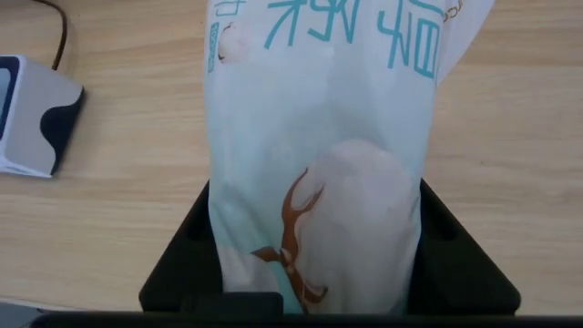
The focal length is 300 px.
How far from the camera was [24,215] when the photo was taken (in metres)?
0.325

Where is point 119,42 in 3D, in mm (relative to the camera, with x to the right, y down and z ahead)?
(-206, -149, 357)

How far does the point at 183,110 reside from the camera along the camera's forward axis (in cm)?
31.1

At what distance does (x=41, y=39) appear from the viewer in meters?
0.392

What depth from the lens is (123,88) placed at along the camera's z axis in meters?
0.337

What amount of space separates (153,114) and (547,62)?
363 mm

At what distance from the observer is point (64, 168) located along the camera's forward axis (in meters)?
0.329

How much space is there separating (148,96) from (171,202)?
4.96 inches

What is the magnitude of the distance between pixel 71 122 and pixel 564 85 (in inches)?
18.42

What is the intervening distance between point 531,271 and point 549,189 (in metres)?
0.061

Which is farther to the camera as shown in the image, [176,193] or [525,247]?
[176,193]

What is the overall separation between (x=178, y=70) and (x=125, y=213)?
159mm

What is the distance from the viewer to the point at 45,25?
0.398 meters

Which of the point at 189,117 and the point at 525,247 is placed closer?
the point at 525,247

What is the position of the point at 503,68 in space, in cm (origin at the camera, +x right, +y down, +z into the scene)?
(17.6, -8.1, 24.9)

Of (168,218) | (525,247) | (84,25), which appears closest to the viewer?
(525,247)

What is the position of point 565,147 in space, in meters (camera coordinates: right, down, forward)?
(0.204, -0.014, 0.224)

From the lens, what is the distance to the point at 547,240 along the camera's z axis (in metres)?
0.211

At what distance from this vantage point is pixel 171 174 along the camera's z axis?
0.294 m

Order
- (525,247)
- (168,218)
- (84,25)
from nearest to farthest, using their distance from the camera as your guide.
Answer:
1. (525,247)
2. (168,218)
3. (84,25)

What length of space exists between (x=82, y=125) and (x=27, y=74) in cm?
6.9

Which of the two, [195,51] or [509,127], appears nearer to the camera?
[509,127]

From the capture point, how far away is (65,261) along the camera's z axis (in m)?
0.297
